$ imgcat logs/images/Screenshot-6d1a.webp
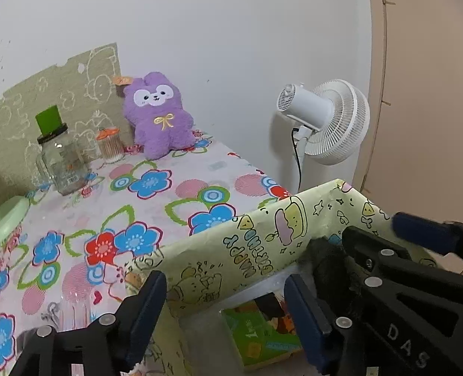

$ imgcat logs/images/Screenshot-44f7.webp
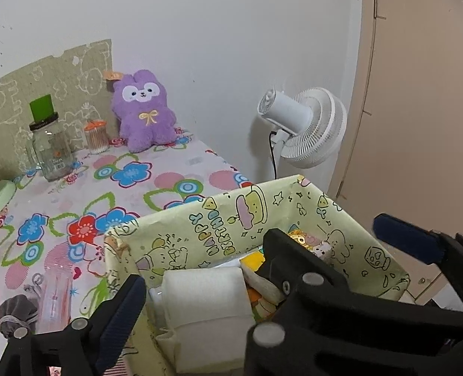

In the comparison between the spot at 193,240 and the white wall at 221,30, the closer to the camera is the spot at 193,240.
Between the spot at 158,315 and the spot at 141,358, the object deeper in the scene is the spot at 158,315.
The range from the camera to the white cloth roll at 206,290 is 16.4 centimeters.
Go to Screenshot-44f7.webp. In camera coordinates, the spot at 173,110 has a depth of 64.0 centimeters.
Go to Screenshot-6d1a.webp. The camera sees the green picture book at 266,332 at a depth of 15.0 centimeters.
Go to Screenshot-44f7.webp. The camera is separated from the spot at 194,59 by 58.6 centimeters.
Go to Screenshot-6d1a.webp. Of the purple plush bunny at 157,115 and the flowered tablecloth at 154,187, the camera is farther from the purple plush bunny.
